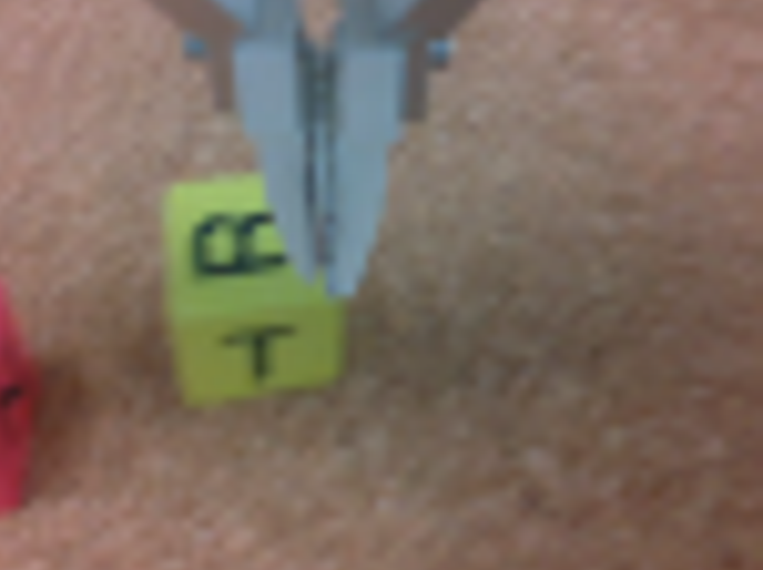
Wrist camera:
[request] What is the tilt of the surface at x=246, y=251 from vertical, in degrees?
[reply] approx. 84 deg
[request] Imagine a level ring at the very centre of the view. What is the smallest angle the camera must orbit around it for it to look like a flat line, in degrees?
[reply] approx. 57 deg
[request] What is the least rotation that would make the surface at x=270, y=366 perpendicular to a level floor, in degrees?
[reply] approx. 3 deg
